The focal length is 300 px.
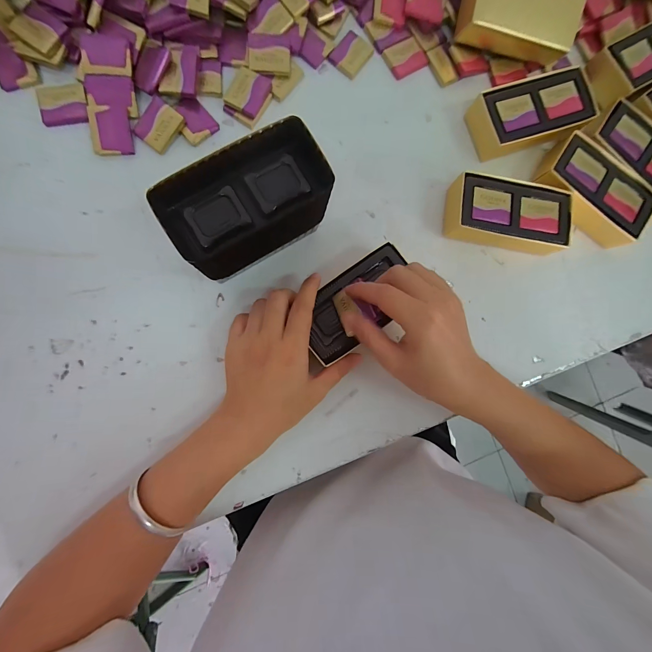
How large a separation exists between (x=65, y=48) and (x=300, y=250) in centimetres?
26.3

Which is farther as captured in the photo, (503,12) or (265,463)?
(503,12)

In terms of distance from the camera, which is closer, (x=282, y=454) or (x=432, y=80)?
(x=282, y=454)

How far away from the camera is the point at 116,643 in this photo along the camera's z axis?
19.5cm

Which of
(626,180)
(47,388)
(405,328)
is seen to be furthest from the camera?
(626,180)

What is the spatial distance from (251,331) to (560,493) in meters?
0.303

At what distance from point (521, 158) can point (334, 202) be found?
0.205 meters

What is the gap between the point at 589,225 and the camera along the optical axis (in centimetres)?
32.0

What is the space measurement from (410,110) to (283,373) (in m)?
0.300

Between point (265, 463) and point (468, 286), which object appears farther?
point (468, 286)

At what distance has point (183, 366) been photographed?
0.272 m

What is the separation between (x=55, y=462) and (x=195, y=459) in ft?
0.425

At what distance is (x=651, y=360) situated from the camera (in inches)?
21.68

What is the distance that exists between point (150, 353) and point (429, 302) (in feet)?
0.781

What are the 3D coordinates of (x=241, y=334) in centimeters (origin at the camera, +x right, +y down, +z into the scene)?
(-6.9, 0.7, 24.8)

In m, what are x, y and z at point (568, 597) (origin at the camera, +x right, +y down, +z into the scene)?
(0.135, 0.151, 0.168)

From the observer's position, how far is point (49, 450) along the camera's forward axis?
0.831 feet

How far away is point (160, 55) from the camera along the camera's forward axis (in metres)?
0.269

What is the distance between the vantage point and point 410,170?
31.4 cm

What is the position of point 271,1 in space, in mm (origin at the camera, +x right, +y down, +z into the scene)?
(-51, -305, 285)

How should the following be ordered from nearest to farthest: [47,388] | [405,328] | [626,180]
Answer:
[405,328] → [47,388] → [626,180]

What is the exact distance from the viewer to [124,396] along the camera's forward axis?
0.866 ft

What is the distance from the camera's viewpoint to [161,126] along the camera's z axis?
273mm
